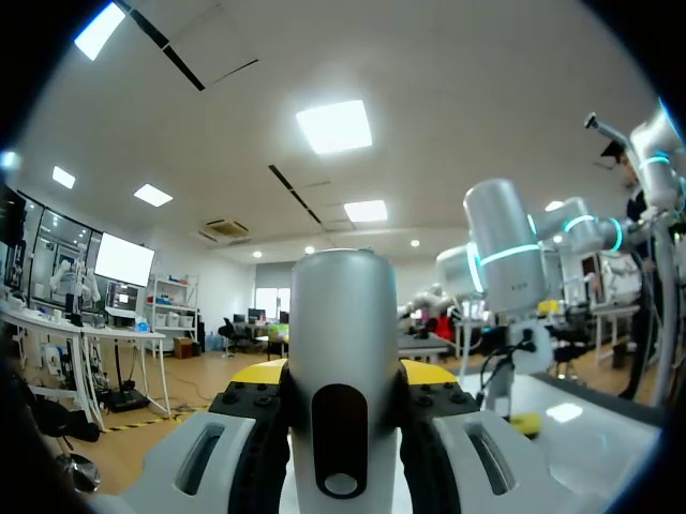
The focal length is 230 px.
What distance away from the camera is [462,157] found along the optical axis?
2180 mm

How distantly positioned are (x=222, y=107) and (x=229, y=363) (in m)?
3.963

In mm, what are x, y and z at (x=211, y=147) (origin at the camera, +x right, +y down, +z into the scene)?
(-1466, -1266, 1874)

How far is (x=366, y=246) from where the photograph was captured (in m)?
4.888

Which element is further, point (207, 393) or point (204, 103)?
point (207, 393)

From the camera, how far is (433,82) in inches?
50.81

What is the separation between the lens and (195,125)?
1.525 m

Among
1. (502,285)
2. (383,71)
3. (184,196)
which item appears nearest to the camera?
(502,285)

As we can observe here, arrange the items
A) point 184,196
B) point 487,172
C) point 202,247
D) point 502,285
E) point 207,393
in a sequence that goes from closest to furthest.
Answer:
point 502,285 < point 207,393 < point 487,172 < point 184,196 < point 202,247

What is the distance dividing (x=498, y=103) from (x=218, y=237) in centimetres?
523.6

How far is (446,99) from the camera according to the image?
4.695 feet

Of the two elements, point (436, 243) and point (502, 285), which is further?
point (436, 243)

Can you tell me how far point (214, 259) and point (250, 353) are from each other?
2.410 meters

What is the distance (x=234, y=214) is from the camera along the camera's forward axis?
3.430 metres

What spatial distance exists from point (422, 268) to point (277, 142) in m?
4.134

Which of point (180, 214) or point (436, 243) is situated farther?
point (436, 243)

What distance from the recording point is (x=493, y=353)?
24.8 centimetres

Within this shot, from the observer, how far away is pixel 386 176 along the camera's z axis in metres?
2.645

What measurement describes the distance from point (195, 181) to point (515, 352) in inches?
132.10

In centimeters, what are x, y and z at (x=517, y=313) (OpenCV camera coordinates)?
(22.5, 6.5, 23.7)

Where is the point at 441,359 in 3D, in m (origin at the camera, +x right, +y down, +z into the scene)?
(1.853, 1.890, 4.004)

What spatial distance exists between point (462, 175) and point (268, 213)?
2984mm

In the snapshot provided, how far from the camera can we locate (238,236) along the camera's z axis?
14.325 ft
